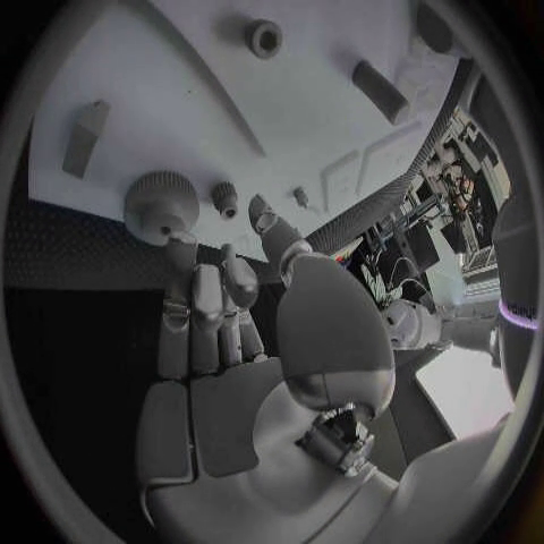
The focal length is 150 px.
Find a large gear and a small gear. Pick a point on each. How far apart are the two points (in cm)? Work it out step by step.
Large gear: at (162, 203), depth ~ 8.5 cm
Small gear: at (224, 198), depth ~ 11.5 cm
Difference across the image ~ 3.8 cm
Depth difference = 11.5 - 8.5 = 3.0 cm
Straight-line distance = sqrt(difference across the image**2 + depth difference**2) = sqrt(3.8**2 + 3.0**2) = 4.8 cm
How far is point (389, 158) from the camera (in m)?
0.17
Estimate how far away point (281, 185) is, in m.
0.15
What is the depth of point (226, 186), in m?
0.12
